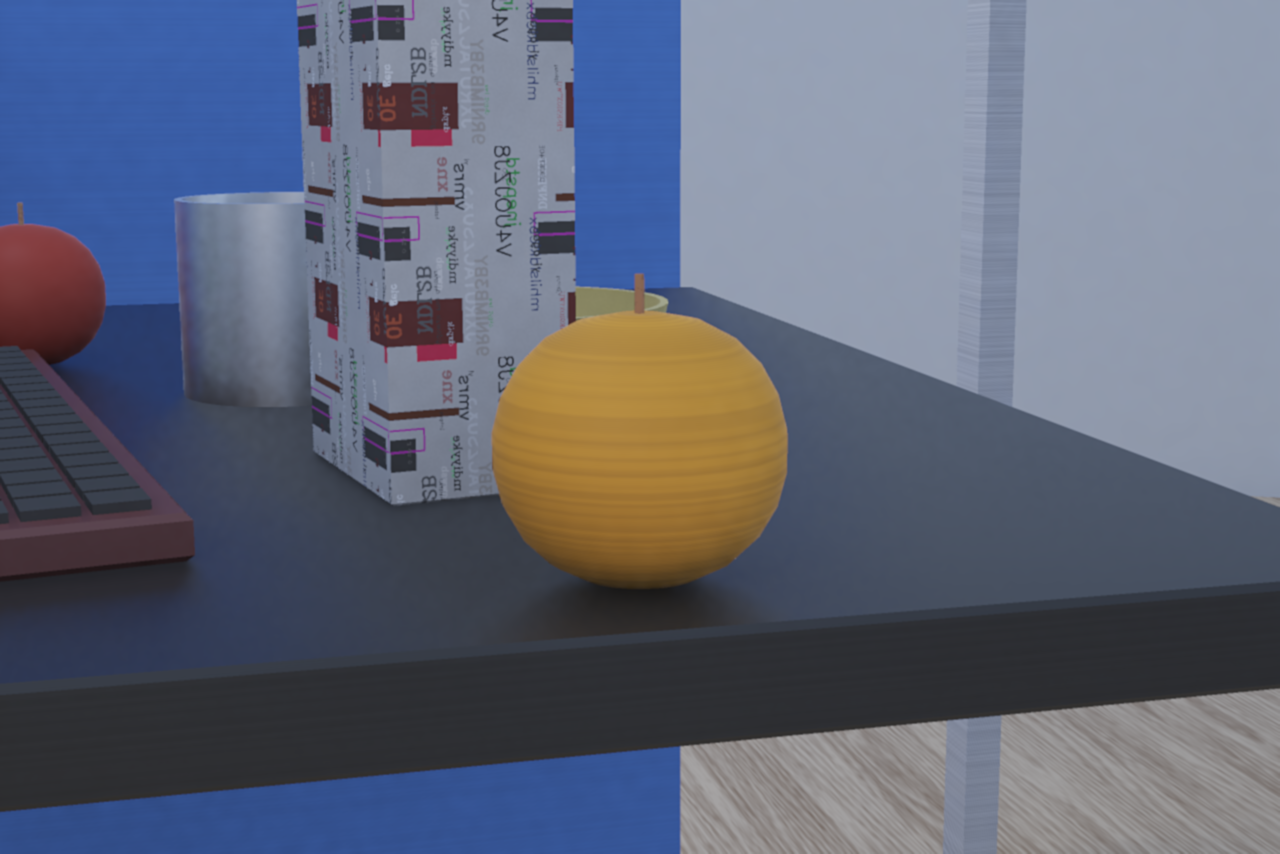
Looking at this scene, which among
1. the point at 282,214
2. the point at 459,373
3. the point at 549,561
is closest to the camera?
the point at 549,561

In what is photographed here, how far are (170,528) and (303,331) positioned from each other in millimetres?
255

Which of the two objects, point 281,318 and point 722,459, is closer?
point 722,459

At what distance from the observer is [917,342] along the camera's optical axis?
4077mm

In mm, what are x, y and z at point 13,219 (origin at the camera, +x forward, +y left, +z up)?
(1146, 398, 132)

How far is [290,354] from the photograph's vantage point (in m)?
0.744

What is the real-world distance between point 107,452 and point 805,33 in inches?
141.38

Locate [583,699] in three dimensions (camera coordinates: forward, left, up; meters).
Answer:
(0.434, 0.014, -0.065)

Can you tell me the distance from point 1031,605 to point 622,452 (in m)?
0.114

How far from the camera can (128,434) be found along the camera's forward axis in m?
0.689

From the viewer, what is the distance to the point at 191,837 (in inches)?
49.07

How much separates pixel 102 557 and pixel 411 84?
0.555ft

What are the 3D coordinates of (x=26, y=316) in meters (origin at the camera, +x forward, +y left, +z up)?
(0.821, 0.279, 0.050)

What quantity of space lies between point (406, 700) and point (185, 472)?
0.747ft

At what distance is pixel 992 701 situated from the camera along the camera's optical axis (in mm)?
462

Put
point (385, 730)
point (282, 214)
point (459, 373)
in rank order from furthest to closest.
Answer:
point (282, 214), point (459, 373), point (385, 730)

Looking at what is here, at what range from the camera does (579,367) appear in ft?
1.467

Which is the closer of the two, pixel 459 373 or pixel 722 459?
pixel 722 459

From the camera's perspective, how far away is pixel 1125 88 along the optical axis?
3875 mm

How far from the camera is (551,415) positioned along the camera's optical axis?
1.459ft

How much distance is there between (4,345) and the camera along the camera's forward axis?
32.56 inches

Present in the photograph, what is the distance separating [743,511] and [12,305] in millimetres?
486
